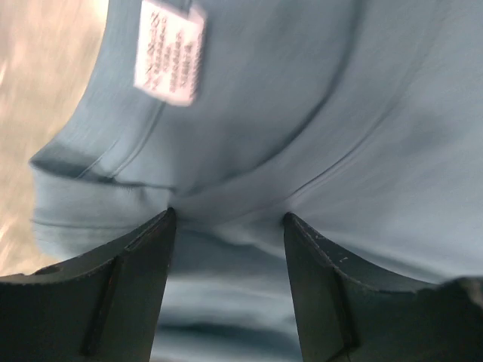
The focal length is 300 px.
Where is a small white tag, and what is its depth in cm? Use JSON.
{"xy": [170, 43], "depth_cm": 10.1}
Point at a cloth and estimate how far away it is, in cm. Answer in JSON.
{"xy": [336, 113], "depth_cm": 11.4}
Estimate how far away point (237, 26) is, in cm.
9.7
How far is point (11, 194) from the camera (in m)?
0.15
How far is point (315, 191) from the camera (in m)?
0.14
